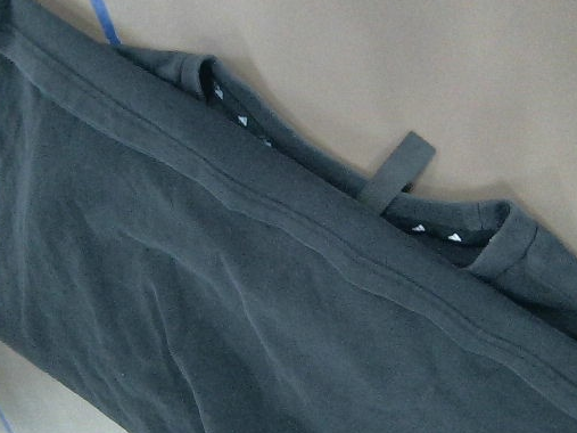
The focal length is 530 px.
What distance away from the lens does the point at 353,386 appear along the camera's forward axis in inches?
12.80

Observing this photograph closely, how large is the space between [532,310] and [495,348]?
0.087 ft

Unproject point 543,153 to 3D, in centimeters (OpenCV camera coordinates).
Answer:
(11.5, -2.9, 23.7)

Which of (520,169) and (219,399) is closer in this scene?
(520,169)

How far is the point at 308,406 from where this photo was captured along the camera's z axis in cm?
34.9

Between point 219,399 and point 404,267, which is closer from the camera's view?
point 404,267

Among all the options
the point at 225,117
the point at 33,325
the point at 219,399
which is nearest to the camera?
the point at 225,117

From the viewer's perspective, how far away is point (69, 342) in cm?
46.4

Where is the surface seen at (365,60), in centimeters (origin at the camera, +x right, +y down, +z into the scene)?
(3.8, -7.6, 26.1)

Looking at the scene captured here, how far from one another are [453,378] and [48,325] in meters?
0.36

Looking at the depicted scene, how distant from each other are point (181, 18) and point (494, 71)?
173 millimetres

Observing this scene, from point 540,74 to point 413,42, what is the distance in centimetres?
5.8

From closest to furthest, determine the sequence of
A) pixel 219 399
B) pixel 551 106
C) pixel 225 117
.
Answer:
pixel 551 106, pixel 225 117, pixel 219 399

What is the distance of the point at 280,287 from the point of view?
326 mm

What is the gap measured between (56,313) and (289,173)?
286mm

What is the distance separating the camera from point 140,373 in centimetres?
42.5

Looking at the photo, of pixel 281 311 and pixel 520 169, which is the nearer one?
pixel 520 169

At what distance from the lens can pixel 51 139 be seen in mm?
390

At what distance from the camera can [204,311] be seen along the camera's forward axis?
371 millimetres

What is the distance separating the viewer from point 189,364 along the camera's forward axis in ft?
1.25

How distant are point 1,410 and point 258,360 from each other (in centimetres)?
39.7

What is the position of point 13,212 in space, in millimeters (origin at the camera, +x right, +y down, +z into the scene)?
(-230, -3, 445)

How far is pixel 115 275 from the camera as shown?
0.41m
